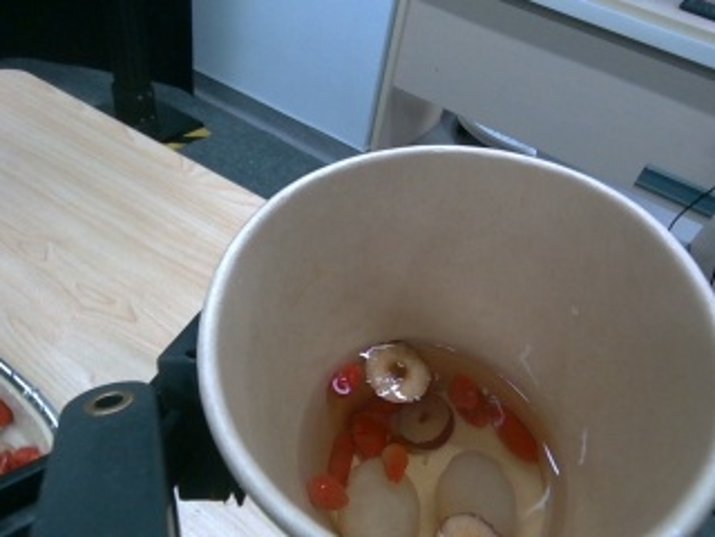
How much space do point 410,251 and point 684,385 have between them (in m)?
0.062

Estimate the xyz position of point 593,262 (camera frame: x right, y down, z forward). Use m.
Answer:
(0.045, -0.001, 0.089)

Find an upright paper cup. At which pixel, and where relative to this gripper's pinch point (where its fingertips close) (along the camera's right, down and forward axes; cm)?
[470,336], offset (1.4, 1.2, 2.2)

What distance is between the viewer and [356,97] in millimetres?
1579

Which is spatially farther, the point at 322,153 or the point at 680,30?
the point at 322,153

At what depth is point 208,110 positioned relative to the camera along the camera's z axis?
72.07 inches

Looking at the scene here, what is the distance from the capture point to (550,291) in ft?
0.337

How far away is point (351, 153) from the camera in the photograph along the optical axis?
1.686 meters

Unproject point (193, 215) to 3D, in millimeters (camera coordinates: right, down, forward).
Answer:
(-155, -50, 476)

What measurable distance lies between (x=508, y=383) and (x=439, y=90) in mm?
1439

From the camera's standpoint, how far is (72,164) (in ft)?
1.651

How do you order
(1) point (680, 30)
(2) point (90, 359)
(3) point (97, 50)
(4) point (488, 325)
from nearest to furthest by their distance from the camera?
(4) point (488, 325)
(2) point (90, 359)
(1) point (680, 30)
(3) point (97, 50)

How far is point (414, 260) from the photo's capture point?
0.117m

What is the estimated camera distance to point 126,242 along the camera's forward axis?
437 millimetres

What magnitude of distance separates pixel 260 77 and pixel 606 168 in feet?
3.891

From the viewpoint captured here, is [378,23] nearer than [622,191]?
No

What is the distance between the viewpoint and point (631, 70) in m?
1.125

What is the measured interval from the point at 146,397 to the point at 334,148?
1.703 m
